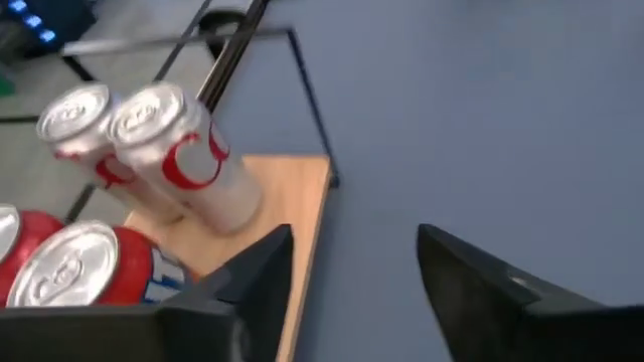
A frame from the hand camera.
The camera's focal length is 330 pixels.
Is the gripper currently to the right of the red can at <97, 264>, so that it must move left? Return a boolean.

True

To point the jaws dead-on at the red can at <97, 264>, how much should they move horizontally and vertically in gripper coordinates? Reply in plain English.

To line the gripper up with the red can at <97, 264> in its own frame, it should move 11.9 centimeters left and 3.3 centimeters down.

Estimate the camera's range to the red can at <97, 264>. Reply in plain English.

Along the camera's viewing axis, the red can at <97, 264> is 15.4 centimeters out.

